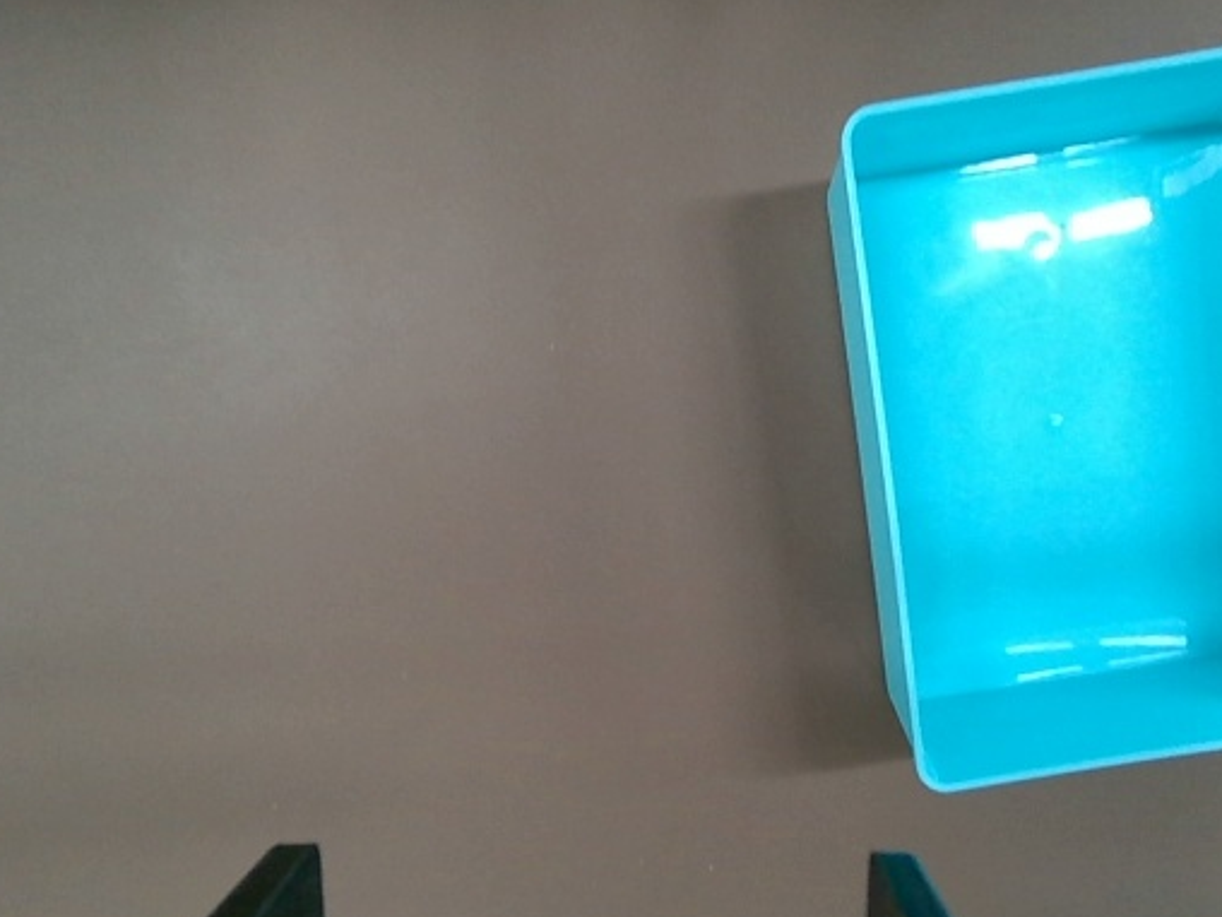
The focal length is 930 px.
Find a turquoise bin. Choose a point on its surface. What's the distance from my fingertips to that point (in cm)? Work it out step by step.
Where the fingertips would meet: pixel (603, 872), depth ≈ 16.4 cm
Turquoise bin: pixel (1122, 299), depth ≈ 51.3 cm
Ahead = object depth - fingertip depth = 51.3 - 16.4 = 34.9 cm
Right of the fingertips ≈ 26.4 cm
Down from the fingertips ≈ -18.9 cm
Total distance = √(ahead² + right² + down²) = √(34.9² + 26.4² + (-18.9)²) = 47.7 cm
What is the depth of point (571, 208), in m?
0.51
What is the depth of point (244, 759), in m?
0.56
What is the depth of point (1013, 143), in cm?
47.8
